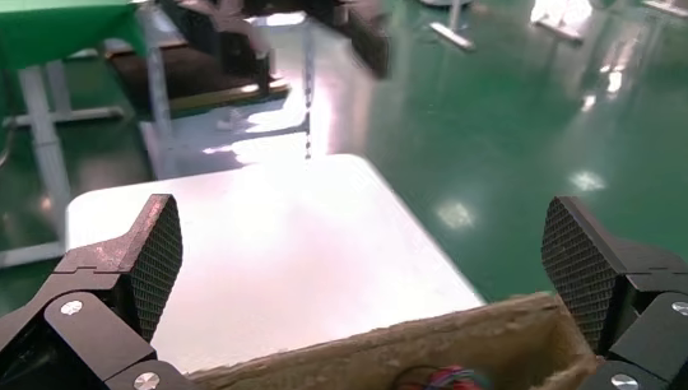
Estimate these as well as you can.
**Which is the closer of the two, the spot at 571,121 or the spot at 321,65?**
the spot at 571,121

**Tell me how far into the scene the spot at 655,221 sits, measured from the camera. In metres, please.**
1.94 m

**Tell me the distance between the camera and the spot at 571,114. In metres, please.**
2.55 m

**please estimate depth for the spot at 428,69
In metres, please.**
2.91 m

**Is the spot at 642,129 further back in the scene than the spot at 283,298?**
yes

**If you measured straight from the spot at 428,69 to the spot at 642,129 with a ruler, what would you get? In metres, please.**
1.04 m

